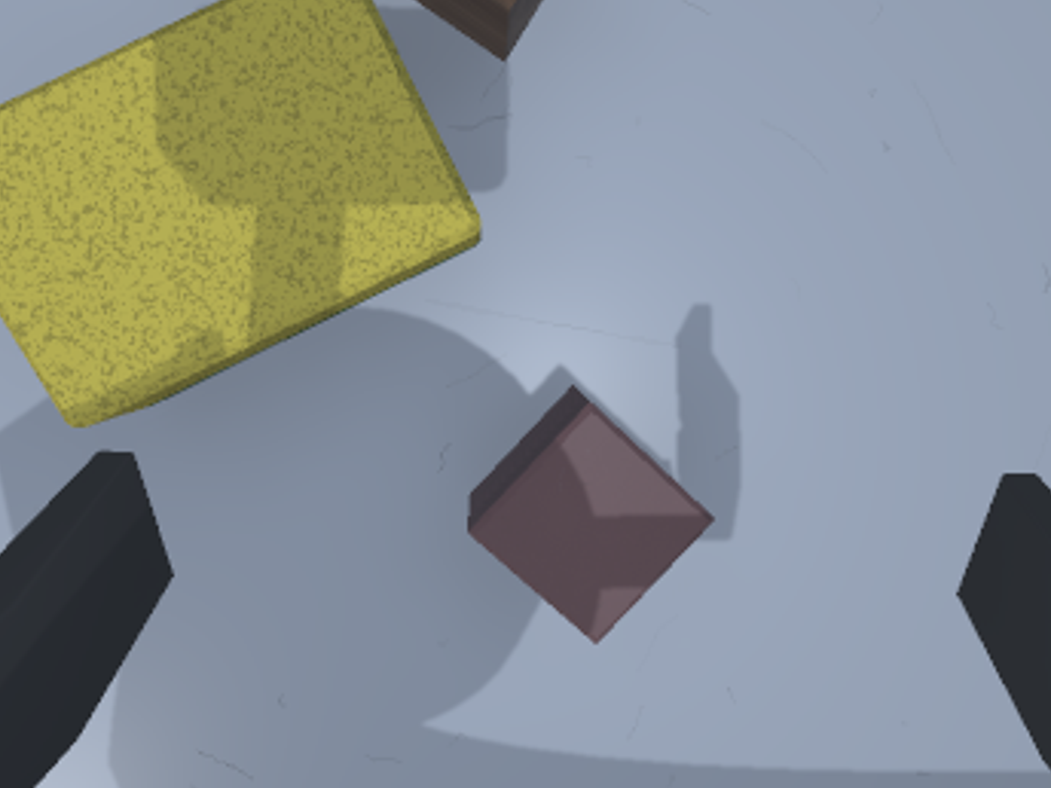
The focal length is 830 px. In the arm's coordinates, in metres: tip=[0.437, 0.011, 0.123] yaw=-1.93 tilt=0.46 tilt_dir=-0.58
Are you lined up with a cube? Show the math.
Cube: at (585, 514)
Spot straight below the gripper: (524, 409)
Offset right in the image ≈ 0.012 m
Offset up in the image ≈ -0.018 m
Image right, in the arm's axes = (cos(yaw), sin(yaw)) = (cos(-1.93), sin(-1.93)) = (-0.352, -0.936)
Image up, in the arm's axes = (-sin(yaw), cos(yaw)) = (0.936, -0.352)
Move = offset right × image right + offset up × image up = 0.012 × (-0.352, -0.936) + (-0.018) × (0.936, -0.352) = (-0.021, -0.005) m
Target = tip + move = (0.437, 0.011) + (-0.021, -0.005) = (0.416, 0.006) m
Distance to move = √((-0.021)² + (-0.005)²) = 0.022 m
Lined up (within 0.02 m)? 0.022 ≥ 0.02, so no
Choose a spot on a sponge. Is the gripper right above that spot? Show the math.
Sponge: at (200, 190)
Spot straight below the gripper: (524, 409)
Offset right in the image ≈ -0.067 m
Offset up in the image ≈ 0.048 m
Image right, in the arm's axes = (cos(yaw), sin(yaw)) = (cos(-1.93), sin(-1.93)) = (-0.352, -0.936)
Image up, in the arm's axes = (-sin(yaw), cos(yaw)) = (0.936, -0.352)
Move = offset right × image right + offset up × image up = -0.067 × (-0.352, -0.936) + 0.048 × (0.936, -0.352) = (0.069, 0.046) m
Target = tip + move = (0.437, 0.011) + (0.069, 0.046) = (0.506, 0.057) m
Distance to move = √(0.069² + 0.046²) = 0.083 m
Lined up (within 0.02 m)? 0.083 ≥ 0.02, so no
